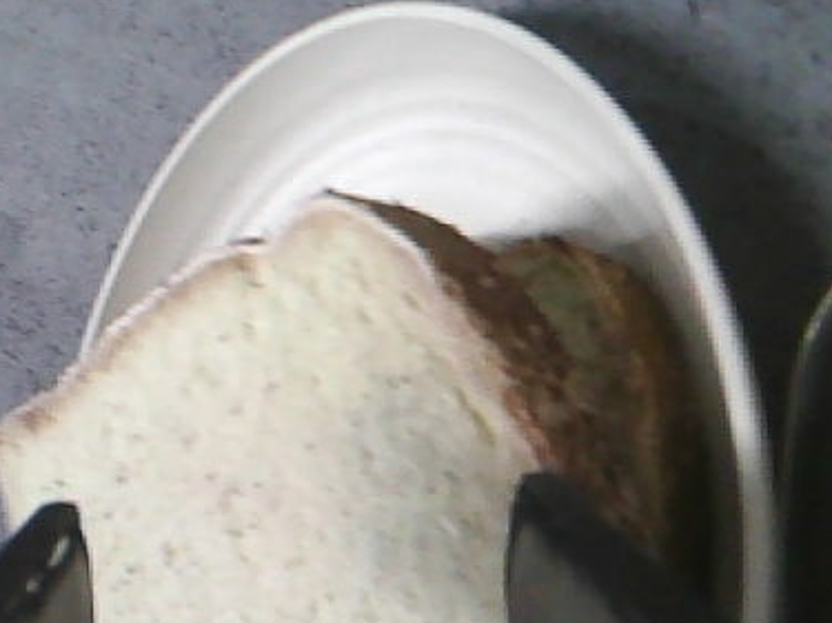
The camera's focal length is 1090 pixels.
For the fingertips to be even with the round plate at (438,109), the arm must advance 10.9 cm.
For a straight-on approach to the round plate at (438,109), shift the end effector 2.5 cm right and 2.7 cm up.
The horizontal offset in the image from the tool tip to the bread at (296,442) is 0.2 cm left.
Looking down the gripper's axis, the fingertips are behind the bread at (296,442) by 4.4 cm.
